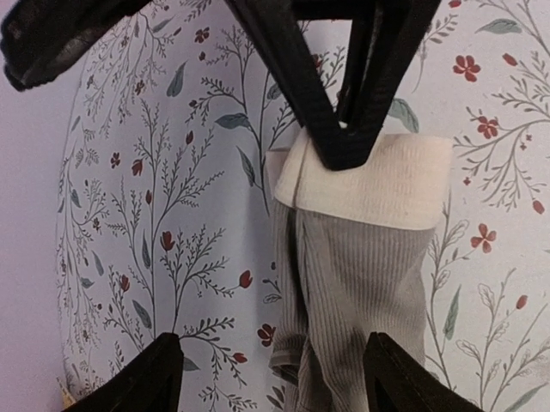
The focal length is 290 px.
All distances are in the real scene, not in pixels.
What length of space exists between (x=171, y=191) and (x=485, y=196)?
20.7 centimetres

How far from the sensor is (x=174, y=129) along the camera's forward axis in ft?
0.716

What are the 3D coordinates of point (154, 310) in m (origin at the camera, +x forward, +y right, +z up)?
(0.218, -0.098, -0.090)

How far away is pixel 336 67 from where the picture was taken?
16.2 centimetres

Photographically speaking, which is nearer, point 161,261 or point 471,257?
point 471,257

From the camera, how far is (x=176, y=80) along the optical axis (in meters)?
0.223

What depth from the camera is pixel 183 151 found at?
212 millimetres

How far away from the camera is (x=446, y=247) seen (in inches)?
5.11

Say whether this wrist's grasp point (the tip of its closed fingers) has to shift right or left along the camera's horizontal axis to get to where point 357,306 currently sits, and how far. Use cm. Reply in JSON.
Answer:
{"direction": "right", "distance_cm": 3.5}

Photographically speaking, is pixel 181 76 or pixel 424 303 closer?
pixel 424 303

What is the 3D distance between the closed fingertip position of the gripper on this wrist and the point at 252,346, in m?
0.093

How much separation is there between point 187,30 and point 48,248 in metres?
0.319

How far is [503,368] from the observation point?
0.350ft

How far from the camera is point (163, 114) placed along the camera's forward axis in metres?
0.226

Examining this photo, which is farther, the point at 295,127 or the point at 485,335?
the point at 295,127

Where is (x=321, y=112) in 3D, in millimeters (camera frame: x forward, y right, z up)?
(88, 15, 28)

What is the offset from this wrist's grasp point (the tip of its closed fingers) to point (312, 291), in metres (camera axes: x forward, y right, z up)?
(0.018, 0.015, 0.017)

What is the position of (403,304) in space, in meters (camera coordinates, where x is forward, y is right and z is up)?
(0.113, 0.056, -0.044)

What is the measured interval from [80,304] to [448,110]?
0.392 m

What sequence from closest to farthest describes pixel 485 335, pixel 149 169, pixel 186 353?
pixel 485 335 < pixel 186 353 < pixel 149 169

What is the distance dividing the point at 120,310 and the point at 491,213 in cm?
29.8

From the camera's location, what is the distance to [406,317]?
4.62 inches

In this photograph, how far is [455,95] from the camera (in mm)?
130

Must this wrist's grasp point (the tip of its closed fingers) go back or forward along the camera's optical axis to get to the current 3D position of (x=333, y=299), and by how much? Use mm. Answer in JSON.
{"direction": "forward", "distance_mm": 18}

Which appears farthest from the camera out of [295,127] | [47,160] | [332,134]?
[47,160]

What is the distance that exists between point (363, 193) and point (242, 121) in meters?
0.112

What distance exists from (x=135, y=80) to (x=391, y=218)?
267 mm
